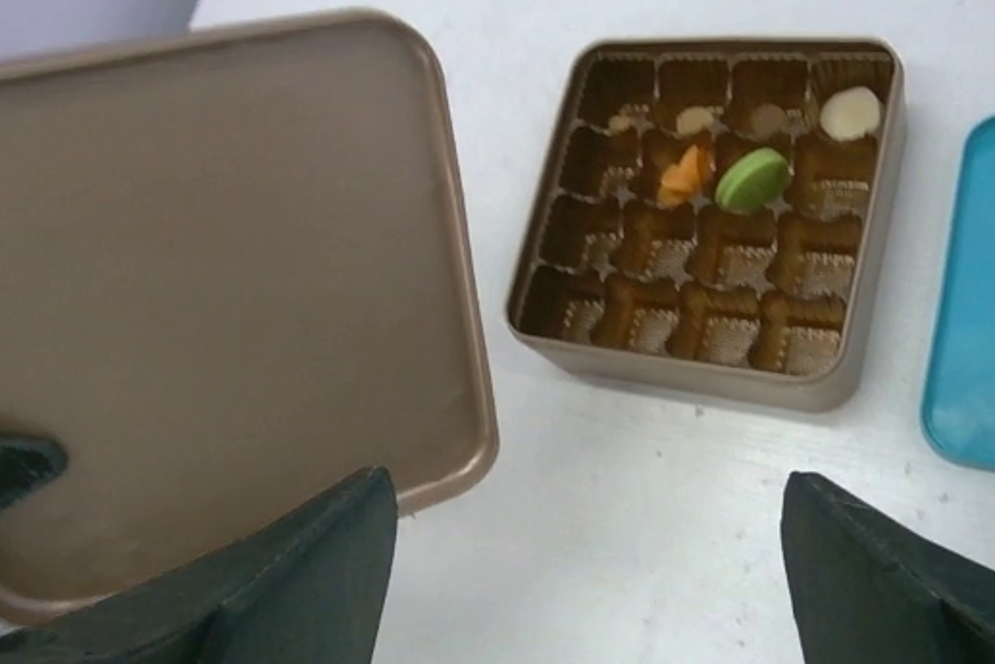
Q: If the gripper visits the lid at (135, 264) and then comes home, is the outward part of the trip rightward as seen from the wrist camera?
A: No.
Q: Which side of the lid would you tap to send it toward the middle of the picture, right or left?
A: Left.
